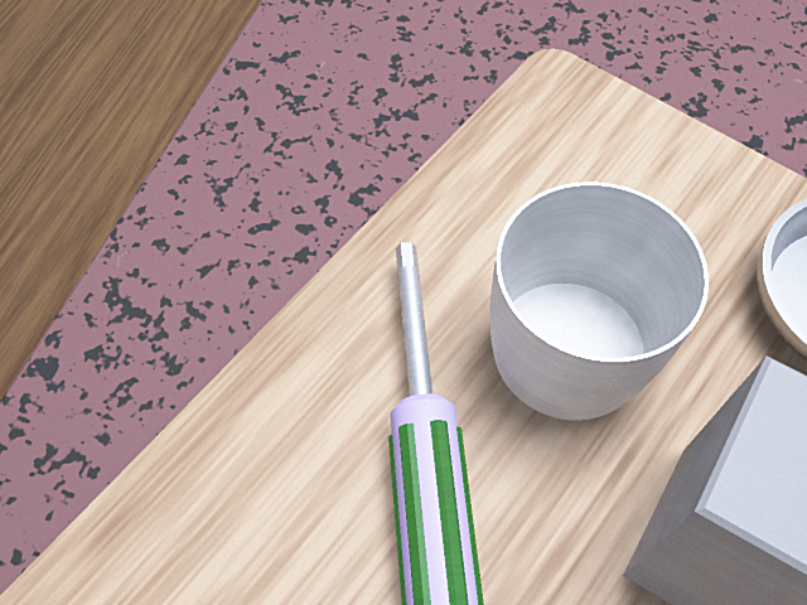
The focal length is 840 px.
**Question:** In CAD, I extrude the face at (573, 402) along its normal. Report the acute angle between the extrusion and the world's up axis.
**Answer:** ~84°

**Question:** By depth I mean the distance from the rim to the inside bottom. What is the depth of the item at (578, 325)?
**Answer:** ~2.0 in

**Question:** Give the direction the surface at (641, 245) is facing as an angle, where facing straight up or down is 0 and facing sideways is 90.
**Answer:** ~87°

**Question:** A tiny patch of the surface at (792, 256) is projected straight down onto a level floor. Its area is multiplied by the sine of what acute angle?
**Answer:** ~90°

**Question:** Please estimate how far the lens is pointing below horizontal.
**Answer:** ~61°

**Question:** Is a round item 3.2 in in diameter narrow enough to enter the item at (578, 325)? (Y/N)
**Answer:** N

